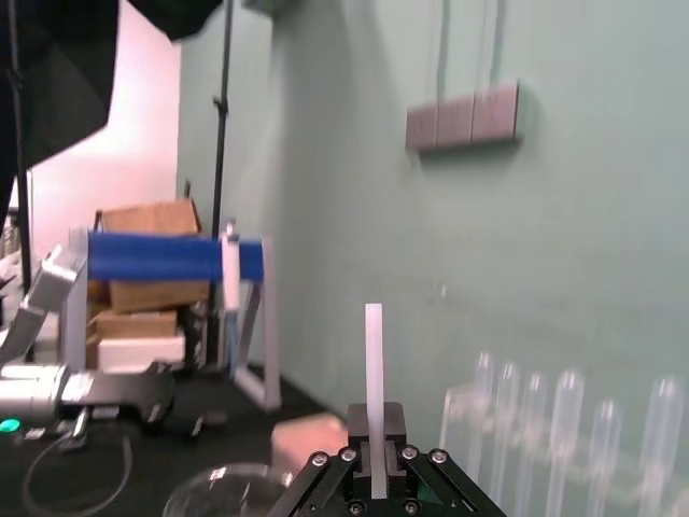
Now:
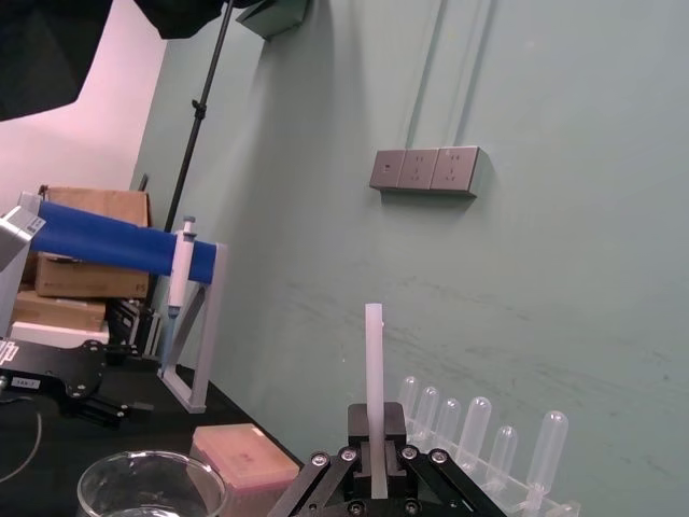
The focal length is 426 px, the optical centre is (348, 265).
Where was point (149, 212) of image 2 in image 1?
[196, 217]
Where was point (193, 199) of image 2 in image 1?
[236, 196]
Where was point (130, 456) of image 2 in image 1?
[210, 477]
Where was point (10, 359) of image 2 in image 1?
[86, 392]
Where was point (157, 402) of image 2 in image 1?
[233, 405]
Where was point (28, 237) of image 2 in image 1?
[73, 276]
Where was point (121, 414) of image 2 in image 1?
[196, 431]
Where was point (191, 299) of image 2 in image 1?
[248, 299]
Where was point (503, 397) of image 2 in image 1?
[587, 351]
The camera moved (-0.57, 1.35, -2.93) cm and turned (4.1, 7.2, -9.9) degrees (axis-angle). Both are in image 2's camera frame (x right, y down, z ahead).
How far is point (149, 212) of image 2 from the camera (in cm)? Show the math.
Same point in image 1: (196, 217)
Lens distortion: small
Without the rotation = (196, 217) rotated by (-4.1, -7.2, 9.9) degrees = (143, 215)
Parallax in x = 143 - 149 = -6 px, too small to triangulate
Depth by eye ~ 182.5 cm
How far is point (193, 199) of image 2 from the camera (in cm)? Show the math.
Same point in image 1: (236, 196)
Lens distortion: small
Without the rotation = (236, 196) rotated by (-4.1, -7.2, 9.9) degrees = (190, 201)
Parallax in x = 190 - 193 = -3 px, too small to triangulate
Depth by eye ~ 176.9 cm
